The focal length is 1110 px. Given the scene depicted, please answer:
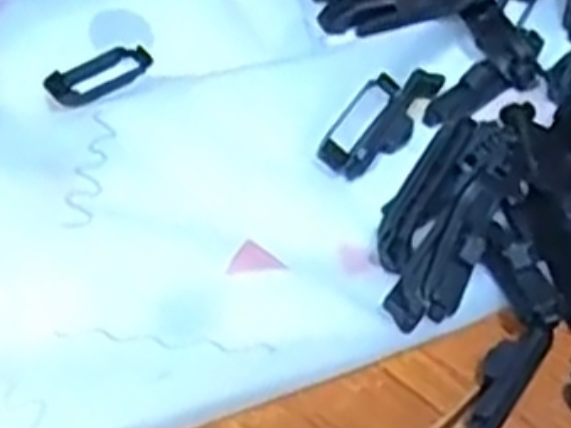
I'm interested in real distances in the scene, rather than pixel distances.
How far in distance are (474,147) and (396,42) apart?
8.0 cm

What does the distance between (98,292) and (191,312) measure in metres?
0.04

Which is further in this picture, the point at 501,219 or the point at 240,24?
the point at 240,24

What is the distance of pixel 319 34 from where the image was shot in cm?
57.0

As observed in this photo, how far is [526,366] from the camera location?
0.44 m

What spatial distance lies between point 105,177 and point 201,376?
10.2 centimetres

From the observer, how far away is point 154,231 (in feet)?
1.53

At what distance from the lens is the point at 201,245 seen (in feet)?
1.53

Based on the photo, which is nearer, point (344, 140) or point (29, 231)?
point (29, 231)

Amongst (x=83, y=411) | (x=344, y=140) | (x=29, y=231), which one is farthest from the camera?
(x=344, y=140)

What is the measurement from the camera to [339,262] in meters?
0.48

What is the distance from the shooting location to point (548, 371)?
45.1 centimetres

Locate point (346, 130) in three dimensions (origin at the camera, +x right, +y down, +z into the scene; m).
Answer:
(0.028, -0.039, 0.517)

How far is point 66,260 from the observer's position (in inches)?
17.91

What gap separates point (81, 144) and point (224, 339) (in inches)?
4.55

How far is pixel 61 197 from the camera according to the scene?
0.47 metres

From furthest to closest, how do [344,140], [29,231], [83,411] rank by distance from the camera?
[344,140] > [29,231] > [83,411]

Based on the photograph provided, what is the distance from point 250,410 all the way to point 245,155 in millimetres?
120

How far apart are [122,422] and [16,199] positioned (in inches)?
4.41

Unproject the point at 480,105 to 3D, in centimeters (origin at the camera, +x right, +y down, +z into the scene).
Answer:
(9.5, -5.3, 54.2)

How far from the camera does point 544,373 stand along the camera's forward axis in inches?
17.73

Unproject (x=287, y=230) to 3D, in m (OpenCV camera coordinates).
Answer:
(0.001, 0.007, 0.482)
